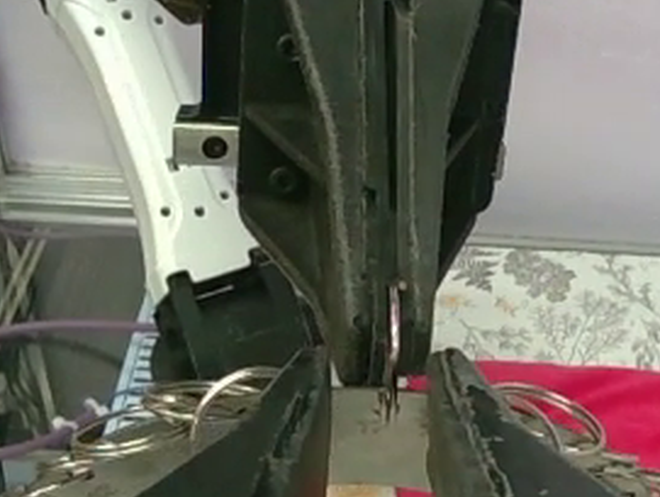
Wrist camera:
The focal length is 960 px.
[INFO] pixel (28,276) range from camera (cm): 75.4
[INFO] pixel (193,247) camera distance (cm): 51.4
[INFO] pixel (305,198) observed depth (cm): 20.8
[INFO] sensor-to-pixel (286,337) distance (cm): 51.5
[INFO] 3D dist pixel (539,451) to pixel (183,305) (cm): 41.0
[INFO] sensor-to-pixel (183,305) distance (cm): 50.3
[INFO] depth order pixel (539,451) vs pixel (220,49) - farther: pixel (220,49)
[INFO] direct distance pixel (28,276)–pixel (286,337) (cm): 32.0
